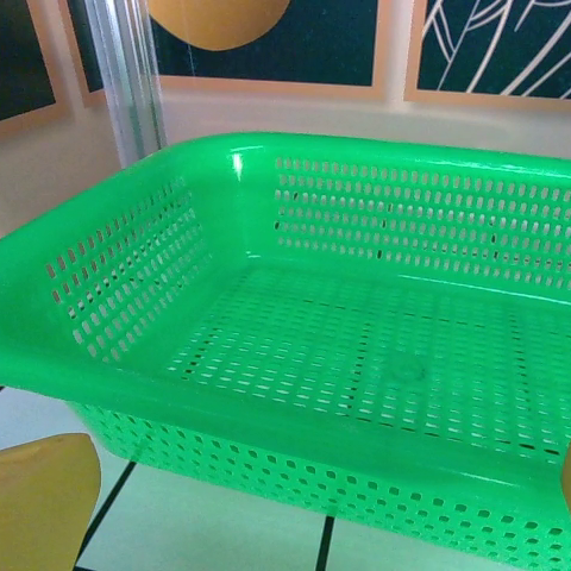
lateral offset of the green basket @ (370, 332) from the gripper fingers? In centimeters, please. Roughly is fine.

Right 3 centimeters.

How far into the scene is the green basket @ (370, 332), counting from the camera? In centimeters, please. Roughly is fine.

Approximately 31 centimeters.

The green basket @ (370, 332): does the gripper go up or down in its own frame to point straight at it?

Down.

